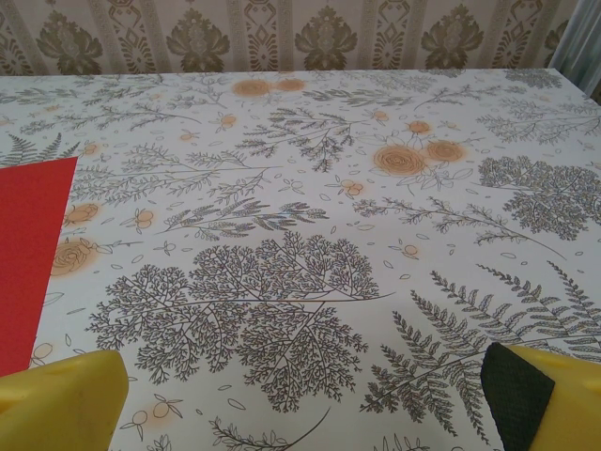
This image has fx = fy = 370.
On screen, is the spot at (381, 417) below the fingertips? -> Yes.
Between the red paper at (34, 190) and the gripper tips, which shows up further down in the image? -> The gripper tips.
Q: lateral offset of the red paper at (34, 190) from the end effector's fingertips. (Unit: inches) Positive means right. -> -8
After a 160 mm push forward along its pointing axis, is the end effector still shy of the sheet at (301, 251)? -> No.
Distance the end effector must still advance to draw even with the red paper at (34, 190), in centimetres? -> 18
